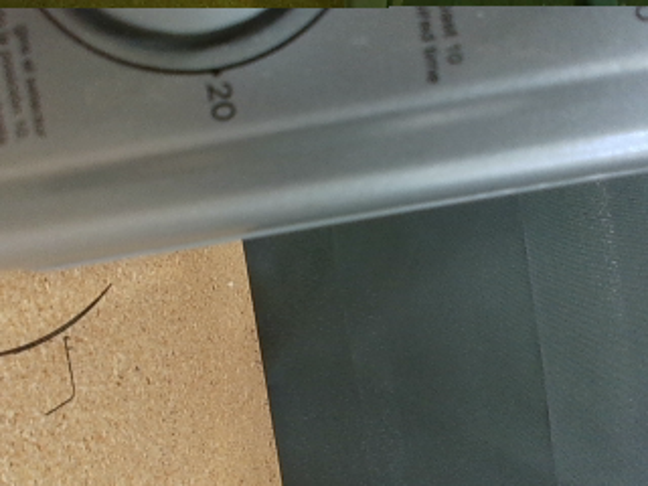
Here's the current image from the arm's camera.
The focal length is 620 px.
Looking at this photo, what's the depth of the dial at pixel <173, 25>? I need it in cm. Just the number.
6.9

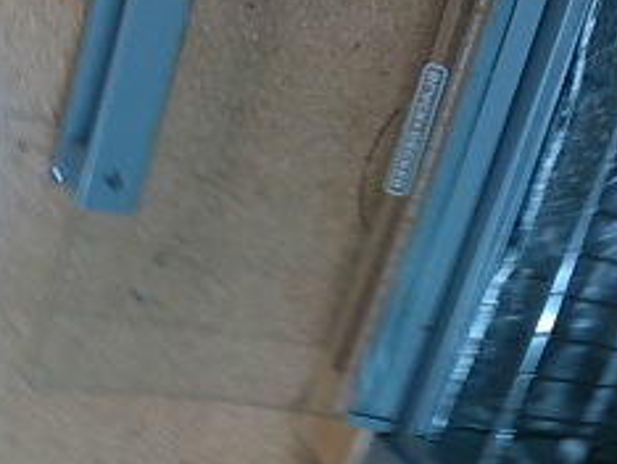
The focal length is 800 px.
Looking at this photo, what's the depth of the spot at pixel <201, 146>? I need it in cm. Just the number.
38.7

